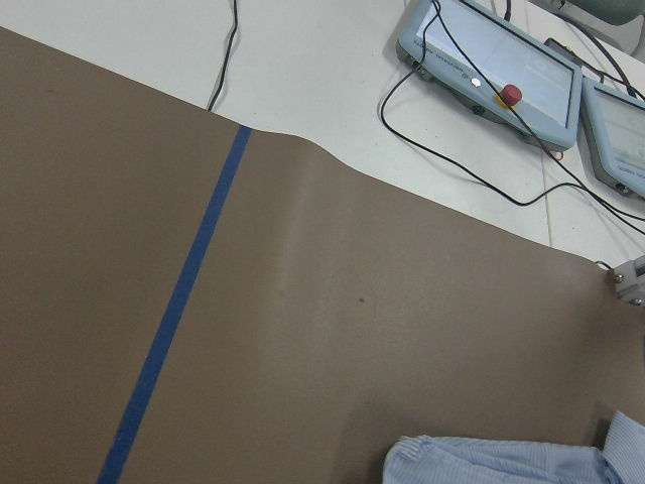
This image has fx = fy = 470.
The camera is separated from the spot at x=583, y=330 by 40.2 cm.
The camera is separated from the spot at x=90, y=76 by 34.6 cm.
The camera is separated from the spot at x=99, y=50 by 49.5 cm.
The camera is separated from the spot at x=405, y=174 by 57.0 cm.
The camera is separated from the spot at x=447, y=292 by 37.0 cm.
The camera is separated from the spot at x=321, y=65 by 61.2 cm.
